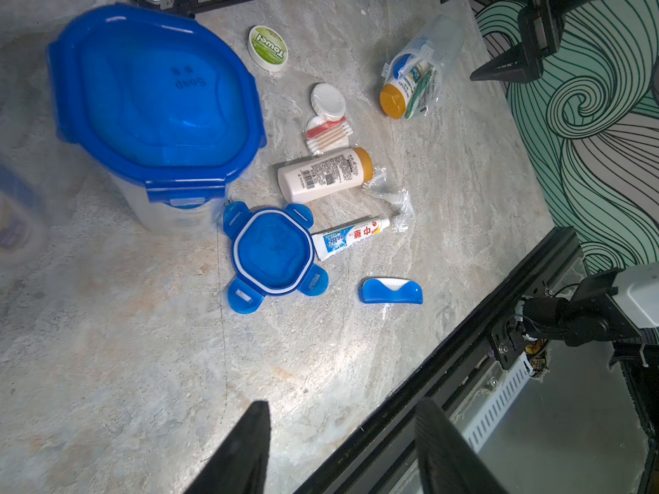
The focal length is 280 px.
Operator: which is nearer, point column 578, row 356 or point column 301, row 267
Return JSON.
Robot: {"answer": "point column 301, row 267"}
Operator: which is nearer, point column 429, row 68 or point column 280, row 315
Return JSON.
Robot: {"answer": "point column 280, row 315"}
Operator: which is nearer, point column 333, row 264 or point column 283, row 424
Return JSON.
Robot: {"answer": "point column 283, row 424"}
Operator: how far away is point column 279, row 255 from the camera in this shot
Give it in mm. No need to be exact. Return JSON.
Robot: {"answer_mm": 292}
